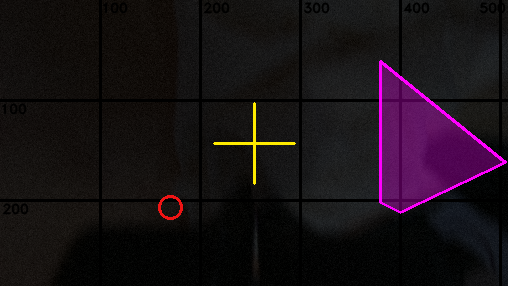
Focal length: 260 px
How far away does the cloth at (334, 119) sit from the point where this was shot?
12.1 cm.
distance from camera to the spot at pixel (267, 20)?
10.1 cm.
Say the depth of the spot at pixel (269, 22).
10.2 cm.
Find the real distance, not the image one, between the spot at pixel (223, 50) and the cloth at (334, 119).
6.1 cm.
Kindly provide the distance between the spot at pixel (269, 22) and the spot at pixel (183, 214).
13.6 cm.
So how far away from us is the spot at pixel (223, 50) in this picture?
9.0 cm.
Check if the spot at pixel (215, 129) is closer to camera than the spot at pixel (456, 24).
Yes.
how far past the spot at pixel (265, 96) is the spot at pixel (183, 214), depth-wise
7.2 cm.
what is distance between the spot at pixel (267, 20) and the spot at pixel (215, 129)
4.9 cm.
